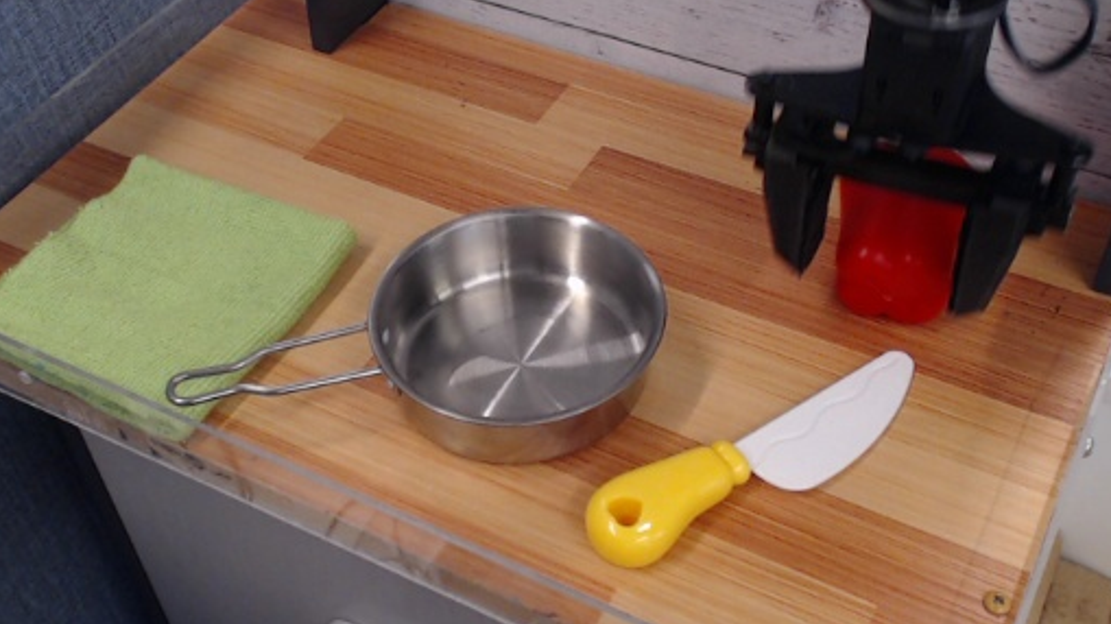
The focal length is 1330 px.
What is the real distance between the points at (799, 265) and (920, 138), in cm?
6.8
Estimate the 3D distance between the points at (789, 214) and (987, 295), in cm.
6.7
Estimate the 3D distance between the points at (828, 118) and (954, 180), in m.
0.043
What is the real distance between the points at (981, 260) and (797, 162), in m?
0.063
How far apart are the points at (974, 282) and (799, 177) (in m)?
0.063
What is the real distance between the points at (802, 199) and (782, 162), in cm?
1.5
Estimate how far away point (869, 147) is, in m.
0.418
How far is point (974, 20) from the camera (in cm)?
35.6
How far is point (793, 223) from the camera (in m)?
0.429
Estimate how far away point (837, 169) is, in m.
0.419
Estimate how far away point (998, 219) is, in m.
0.393
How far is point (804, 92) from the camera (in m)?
0.409
